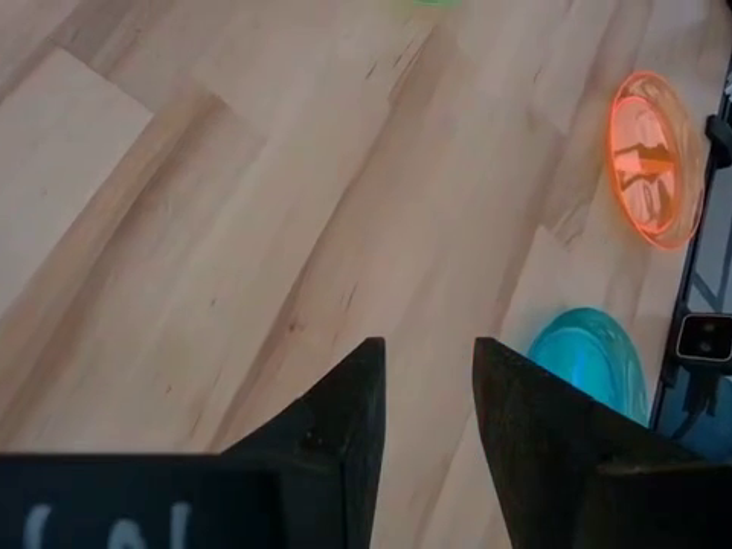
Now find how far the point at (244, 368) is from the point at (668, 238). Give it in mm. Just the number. 395
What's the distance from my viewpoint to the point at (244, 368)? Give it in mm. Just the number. 233
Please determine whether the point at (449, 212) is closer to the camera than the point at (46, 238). No
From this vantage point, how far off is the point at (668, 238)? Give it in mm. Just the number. 433
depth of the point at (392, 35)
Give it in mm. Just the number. 293
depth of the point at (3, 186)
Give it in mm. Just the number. 191
